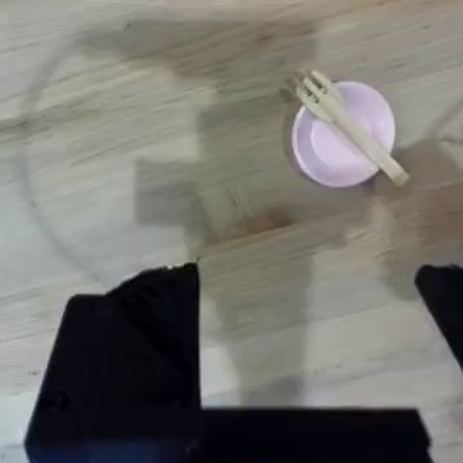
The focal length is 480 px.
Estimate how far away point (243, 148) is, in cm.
37.9
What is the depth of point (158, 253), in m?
0.399
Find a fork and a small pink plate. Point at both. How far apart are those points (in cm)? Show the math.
Fork: at (316, 91), depth ≈ 35.3 cm
Small pink plate: at (331, 159), depth ≈ 37.8 cm
Offset in the image plane ≈ 4.9 cm
Depth offset = 37.8 − 35.3 = 2.5 cm
Straight-line distance = √(offset in the image plane² + depth offset²) = √(4.9² + 2.5²) = 5.5 cm
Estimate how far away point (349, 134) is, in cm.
36.7
